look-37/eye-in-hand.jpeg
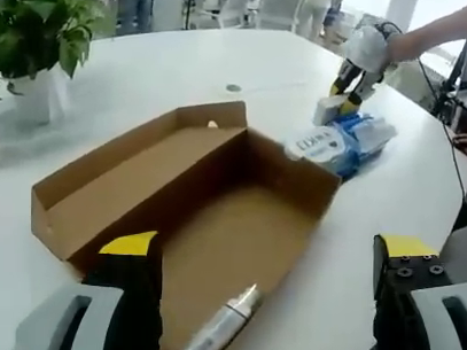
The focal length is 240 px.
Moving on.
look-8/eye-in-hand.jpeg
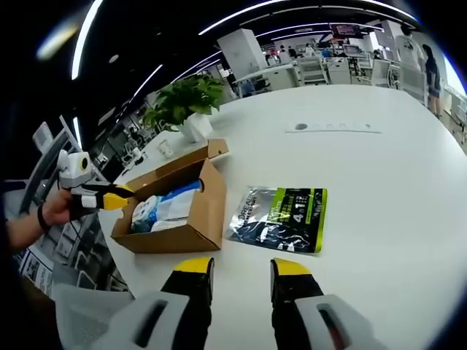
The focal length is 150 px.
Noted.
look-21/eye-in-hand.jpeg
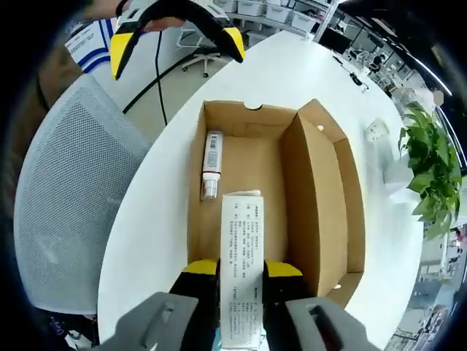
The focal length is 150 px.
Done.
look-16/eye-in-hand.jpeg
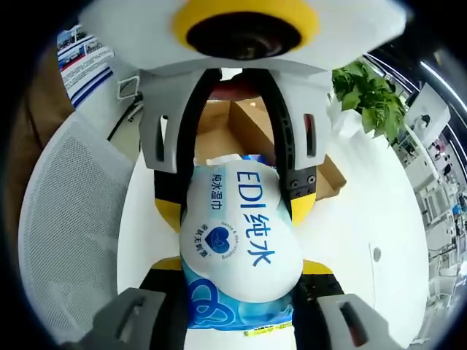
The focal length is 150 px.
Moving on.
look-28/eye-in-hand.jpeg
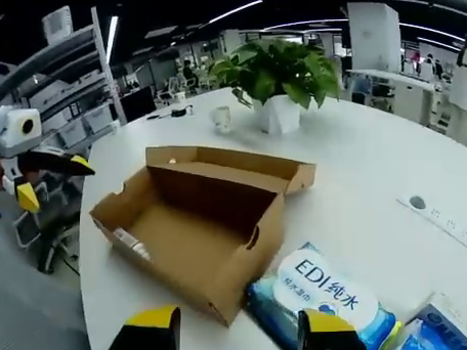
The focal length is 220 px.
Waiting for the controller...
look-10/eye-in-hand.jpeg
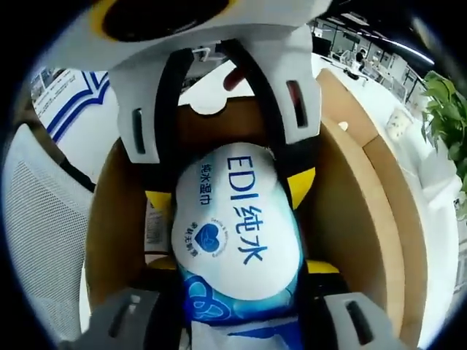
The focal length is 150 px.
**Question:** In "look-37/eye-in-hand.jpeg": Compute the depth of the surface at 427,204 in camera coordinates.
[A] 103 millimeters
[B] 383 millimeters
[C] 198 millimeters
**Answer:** [B] 383 millimeters

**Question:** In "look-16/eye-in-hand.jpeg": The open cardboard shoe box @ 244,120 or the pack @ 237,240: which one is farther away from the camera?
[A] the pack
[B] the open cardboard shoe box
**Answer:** [B] the open cardboard shoe box

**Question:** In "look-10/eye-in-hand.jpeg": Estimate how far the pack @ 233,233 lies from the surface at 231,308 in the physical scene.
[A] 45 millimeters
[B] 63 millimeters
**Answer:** [A] 45 millimeters

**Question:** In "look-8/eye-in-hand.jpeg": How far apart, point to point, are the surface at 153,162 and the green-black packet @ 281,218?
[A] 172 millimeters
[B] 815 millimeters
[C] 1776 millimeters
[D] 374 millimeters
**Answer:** [B] 815 millimeters

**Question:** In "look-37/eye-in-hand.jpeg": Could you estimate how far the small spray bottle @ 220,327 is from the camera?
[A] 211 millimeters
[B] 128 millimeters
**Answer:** [A] 211 millimeters

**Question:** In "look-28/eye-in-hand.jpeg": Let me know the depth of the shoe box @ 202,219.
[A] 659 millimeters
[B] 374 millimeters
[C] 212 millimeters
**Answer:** [B] 374 millimeters

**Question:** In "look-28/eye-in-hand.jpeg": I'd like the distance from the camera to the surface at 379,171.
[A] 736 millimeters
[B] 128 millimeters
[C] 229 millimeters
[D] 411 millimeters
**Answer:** [D] 411 millimeters

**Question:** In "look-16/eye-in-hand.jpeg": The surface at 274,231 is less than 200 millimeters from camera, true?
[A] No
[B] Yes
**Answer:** [B] Yes

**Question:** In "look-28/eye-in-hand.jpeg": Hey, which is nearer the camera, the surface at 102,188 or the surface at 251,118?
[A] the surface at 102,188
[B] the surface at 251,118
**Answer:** [A] the surface at 102,188

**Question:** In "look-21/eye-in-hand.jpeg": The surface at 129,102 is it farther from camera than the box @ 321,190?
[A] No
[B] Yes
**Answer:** [B] Yes

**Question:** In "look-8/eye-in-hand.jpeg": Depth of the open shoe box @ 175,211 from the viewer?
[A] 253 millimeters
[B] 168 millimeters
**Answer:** [A] 253 millimeters

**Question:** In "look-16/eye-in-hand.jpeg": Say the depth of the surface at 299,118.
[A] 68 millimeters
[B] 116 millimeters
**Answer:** [A] 68 millimeters

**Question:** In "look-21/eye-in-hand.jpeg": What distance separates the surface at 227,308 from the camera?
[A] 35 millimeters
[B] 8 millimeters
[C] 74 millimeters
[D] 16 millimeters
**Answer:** [C] 74 millimeters

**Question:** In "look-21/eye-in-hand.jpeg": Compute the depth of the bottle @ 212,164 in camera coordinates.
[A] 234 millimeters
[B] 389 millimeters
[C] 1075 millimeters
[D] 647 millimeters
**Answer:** [A] 234 millimeters

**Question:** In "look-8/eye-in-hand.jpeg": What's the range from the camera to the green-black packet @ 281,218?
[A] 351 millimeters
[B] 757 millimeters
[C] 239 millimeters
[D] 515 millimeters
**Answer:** [C] 239 millimeters

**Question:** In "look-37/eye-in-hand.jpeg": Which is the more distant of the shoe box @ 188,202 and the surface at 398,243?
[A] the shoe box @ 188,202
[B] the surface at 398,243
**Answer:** [A] the shoe box @ 188,202

